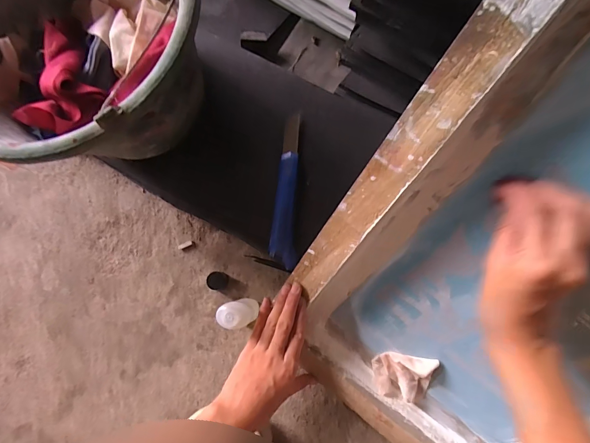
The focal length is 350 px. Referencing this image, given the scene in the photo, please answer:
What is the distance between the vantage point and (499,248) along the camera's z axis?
27.0 cm

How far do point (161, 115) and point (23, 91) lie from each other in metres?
0.164

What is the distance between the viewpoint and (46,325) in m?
0.468

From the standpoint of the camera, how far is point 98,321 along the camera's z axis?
0.466 metres

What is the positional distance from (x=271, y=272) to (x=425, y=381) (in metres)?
0.224

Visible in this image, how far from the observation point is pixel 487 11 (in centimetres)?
20.8

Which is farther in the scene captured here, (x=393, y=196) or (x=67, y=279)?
(x=67, y=279)

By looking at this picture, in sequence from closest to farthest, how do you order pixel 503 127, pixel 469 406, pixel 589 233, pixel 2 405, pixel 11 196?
pixel 589 233
pixel 503 127
pixel 469 406
pixel 2 405
pixel 11 196

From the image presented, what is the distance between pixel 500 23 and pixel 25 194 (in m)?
0.599

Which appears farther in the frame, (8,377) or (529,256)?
(8,377)

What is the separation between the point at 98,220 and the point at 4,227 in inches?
5.34

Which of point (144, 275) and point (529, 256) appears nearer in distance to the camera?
point (529, 256)

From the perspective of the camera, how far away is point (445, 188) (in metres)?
0.301

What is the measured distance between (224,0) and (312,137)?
0.296 m

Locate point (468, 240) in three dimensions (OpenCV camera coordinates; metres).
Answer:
(0.154, 0.017, 0.311)

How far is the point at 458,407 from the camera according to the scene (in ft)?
1.303

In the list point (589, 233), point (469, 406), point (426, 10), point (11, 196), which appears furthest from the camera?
point (11, 196)

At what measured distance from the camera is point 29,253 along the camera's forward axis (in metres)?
0.487

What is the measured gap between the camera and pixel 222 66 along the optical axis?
0.429 m

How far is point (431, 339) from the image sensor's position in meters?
0.374

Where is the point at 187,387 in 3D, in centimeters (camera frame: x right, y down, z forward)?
(-13.8, 21.3, 45.1)

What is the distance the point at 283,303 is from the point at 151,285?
8.18 inches

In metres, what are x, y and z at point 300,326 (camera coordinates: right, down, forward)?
(0.006, 0.113, 0.377)
